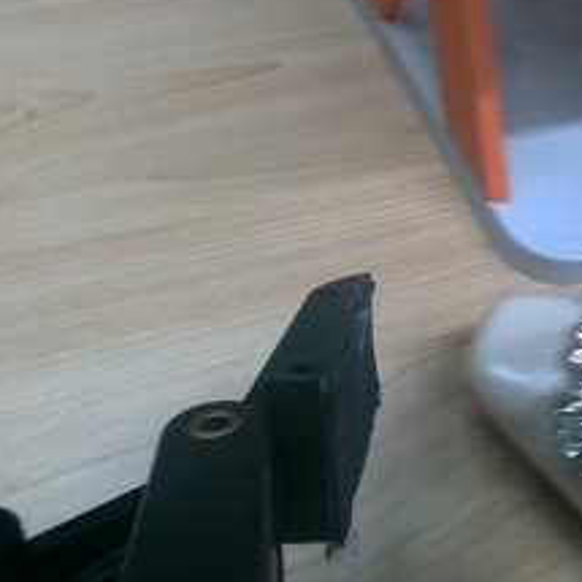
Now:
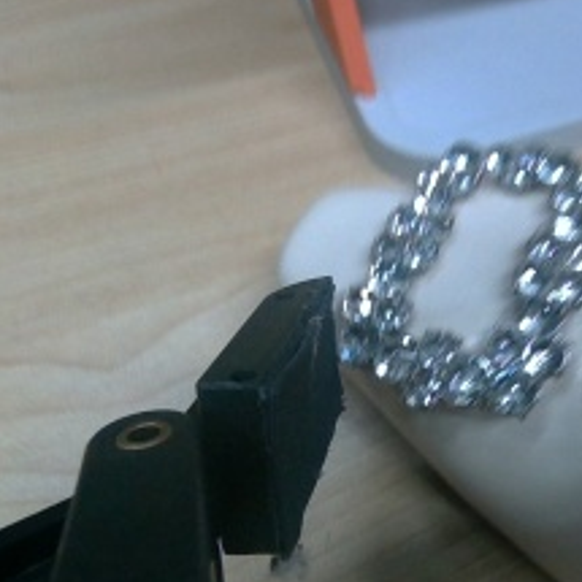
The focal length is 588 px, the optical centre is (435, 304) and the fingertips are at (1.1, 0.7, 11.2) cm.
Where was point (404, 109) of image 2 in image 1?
[535, 214]
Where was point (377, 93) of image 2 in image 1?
[512, 199]
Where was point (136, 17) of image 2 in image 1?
[269, 114]
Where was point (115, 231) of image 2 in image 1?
[278, 315]
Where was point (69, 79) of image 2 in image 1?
[216, 170]
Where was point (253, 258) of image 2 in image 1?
[407, 346]
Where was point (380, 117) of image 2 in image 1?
[514, 221]
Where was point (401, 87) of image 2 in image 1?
[532, 193]
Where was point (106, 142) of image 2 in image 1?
[258, 230]
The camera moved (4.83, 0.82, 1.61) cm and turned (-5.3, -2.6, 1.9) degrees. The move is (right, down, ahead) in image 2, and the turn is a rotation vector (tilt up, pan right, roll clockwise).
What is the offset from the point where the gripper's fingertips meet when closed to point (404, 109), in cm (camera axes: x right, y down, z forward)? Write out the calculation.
In image 1: (535, 214)
Lens distortion: small
Without the rotation = (535, 214) rotated by (5.3, 2.6, -1.9) degrees = (561, 152)
Disparity in x = 561 - 404 = 157 px
Pixels from centre = 561 - 435 = 126 px
Depth = (focal length * move right - pixels from centre * move ahead) / disparity = (588 * 4.83 - 126 * 1.61) / 157 = (2840.04 - 202.86) / 157 = 2637.18 / 157 = 16.8 cm
Right of the camera = (x - centre x) * depth / focal length = (404 - 435) * 16.8 / 588 = -0.9 cm
Down from the camera = (y - centre y) * depth / focal length = (109 - 304) * 16.8 / 588 = -5.6 cm
Offset = (right, down, depth) - fingertips = (-0.9, -5.6, 16.8) - (1.1, 0.7, 11.2) = (-2.0, -6.3, 5.6) cm
Would closing now pinch that exact spot? no
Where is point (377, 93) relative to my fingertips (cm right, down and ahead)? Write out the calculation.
In image 1: (512, 199)
Lens distortion: small
Without the rotation = (512, 199) rotated by (5.3, 2.6, -1.9) degrees = (537, 138)
Disparity in x = 537 - 377 = 160 px
Pixels from centre = 537 - 435 = 102 px
Depth = (focal length * move right - pixels from centre * move ahead) / disparity = (588 * 4.83 - 102 * 1.61) / 160 = (2840.04 - 164.22) / 160 = 2675.82 / 160 = 16.7 cm
Right of the camera = (x - centre x) * depth / focal length = (377 - 435) * 16.7 / 588 = -1.6 cm
Down from the camera = (y - centre y) * depth / focal length = (93 - 304) * 16.7 / 588 = -6.0 cm
Offset = (right, down, depth) - fingertips = (-1.6, -6.0, 16.7) - (1.1, 0.7, 11.2) = (-2.7, -6.7, 5.5) cm
Would closing now pinch that exact spot? no
